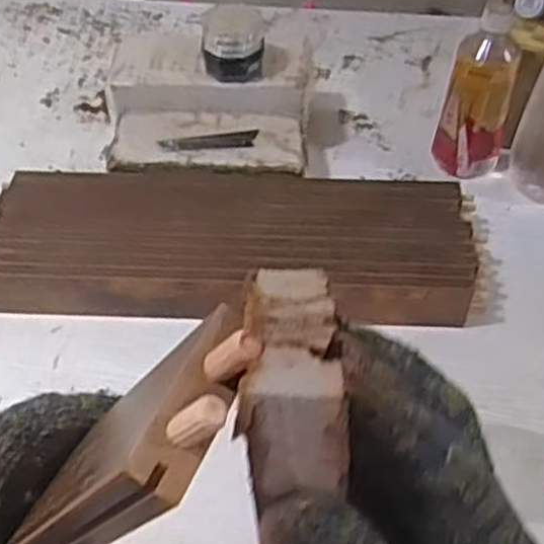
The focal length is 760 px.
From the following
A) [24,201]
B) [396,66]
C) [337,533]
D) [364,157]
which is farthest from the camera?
[396,66]

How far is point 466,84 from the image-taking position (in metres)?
0.822

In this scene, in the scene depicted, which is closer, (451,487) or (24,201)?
(451,487)

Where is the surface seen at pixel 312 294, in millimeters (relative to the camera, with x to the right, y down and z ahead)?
(10, 6, 196)

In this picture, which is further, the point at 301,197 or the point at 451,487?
the point at 301,197

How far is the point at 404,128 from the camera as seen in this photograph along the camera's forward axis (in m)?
0.960

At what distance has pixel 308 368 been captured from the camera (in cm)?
17.1

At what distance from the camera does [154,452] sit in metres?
0.168

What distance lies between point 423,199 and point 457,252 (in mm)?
85

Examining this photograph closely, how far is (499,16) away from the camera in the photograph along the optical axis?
795mm

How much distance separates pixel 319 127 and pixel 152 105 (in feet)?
0.702

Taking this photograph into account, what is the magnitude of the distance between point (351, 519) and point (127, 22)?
42.24 inches

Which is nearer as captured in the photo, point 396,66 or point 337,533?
point 337,533

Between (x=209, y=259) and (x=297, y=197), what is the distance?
0.118 meters

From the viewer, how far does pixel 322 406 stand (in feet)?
0.543

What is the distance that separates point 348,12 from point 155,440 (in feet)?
3.582

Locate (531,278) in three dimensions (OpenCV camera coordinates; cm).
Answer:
(26.2, 0.7, 78.1)

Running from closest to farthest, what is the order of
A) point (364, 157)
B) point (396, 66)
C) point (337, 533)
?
point (337, 533), point (364, 157), point (396, 66)

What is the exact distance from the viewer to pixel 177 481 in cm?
16.8

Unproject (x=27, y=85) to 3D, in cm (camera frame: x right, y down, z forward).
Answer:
(-32.0, -24.3, 101.5)

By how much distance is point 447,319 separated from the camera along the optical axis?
0.712 metres

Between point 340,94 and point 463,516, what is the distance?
873 mm

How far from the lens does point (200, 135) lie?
84.2 centimetres
